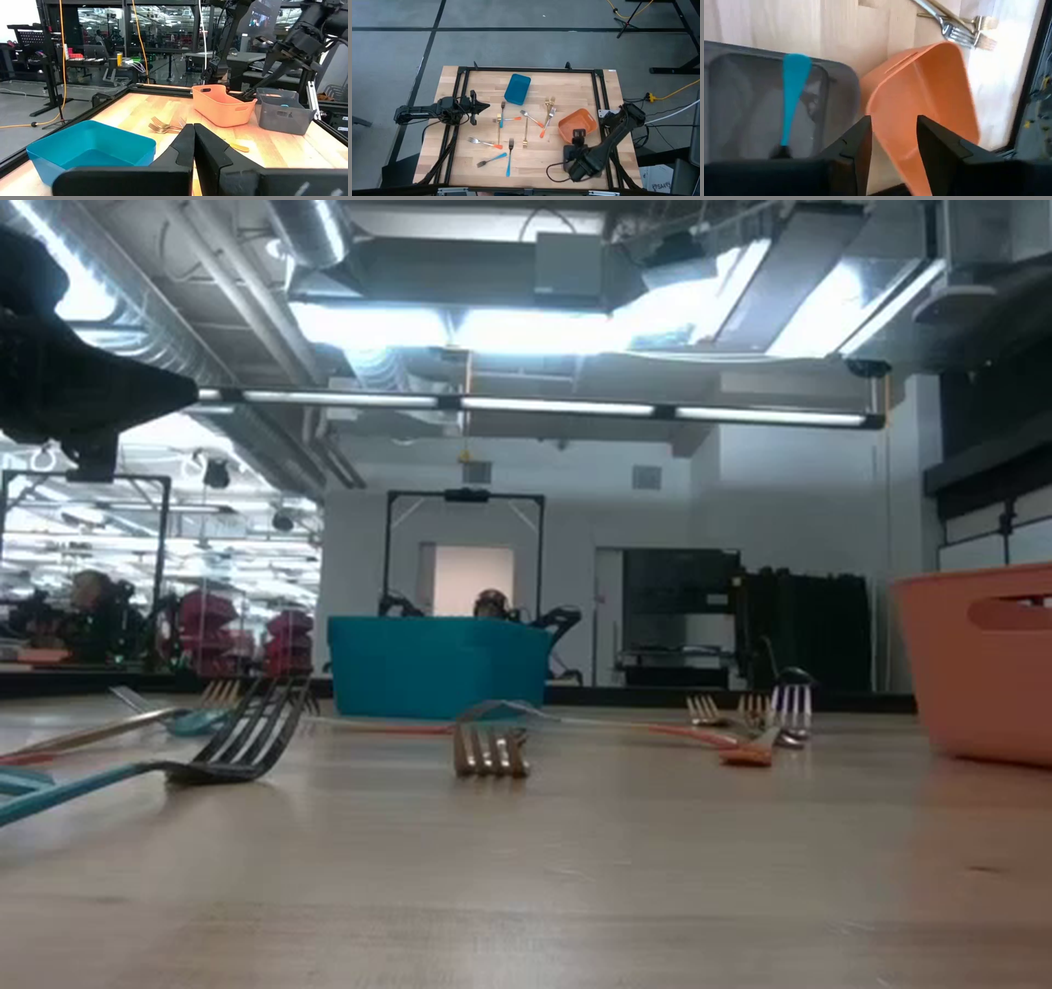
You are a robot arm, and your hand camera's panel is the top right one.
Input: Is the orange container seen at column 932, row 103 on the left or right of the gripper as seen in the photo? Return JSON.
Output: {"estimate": "right"}
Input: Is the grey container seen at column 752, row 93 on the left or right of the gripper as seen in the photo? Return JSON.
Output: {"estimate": "left"}
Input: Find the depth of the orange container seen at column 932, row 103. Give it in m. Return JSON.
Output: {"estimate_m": 0.317}
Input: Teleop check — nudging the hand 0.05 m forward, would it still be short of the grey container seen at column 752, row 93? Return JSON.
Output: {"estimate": true}
